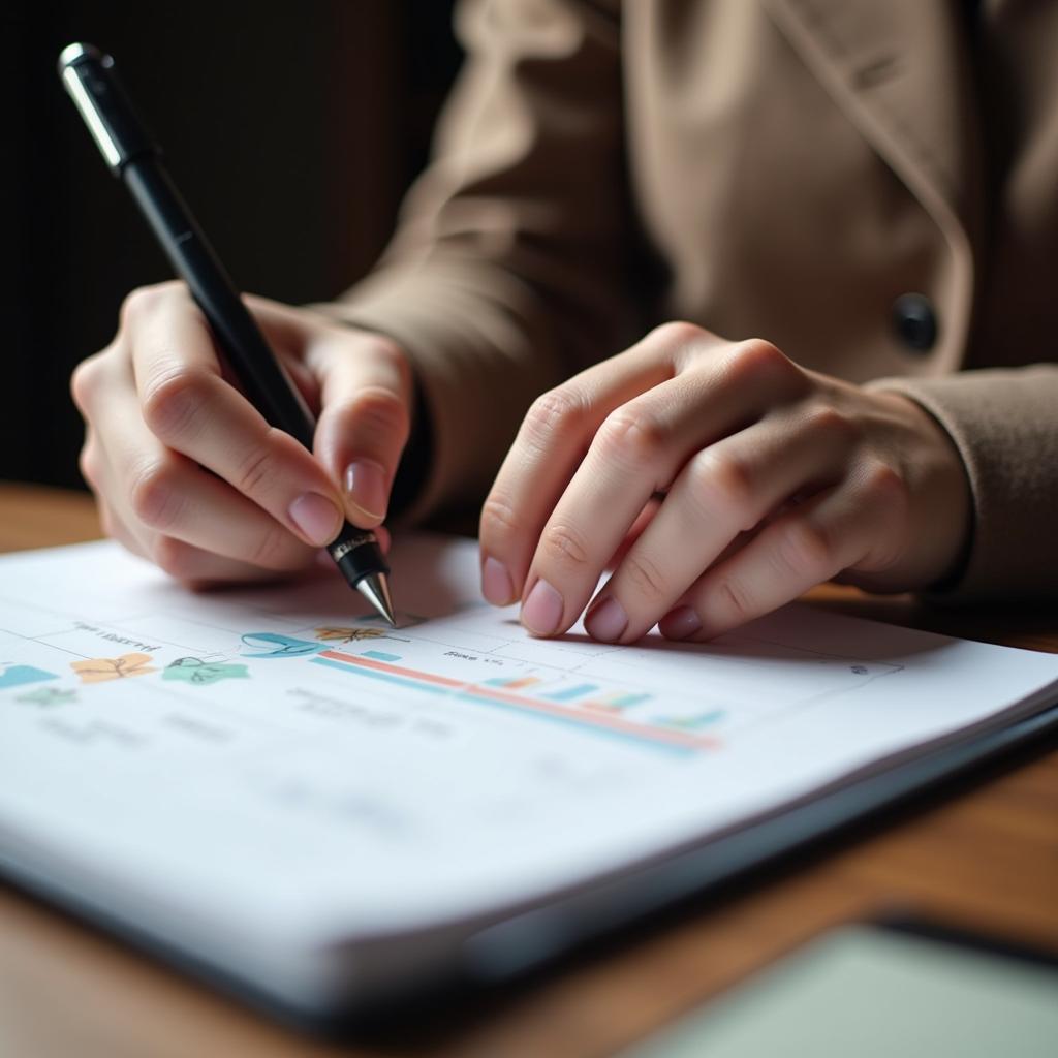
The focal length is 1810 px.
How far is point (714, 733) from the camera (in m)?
0.27
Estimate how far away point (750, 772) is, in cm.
25.9
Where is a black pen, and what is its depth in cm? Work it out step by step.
Location: (207, 285)
Edge pixels: (71, 44), (393, 620)
Size in the image = sqrt((393 - 71)**2 + (620 - 44)**2) = 660 px
Actual size ~ 13.8 cm
Distance from the camera = focal length * actual size / size in the image = 1810 * 13.8 / 660 = 37.8 cm
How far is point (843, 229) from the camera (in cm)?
49.6
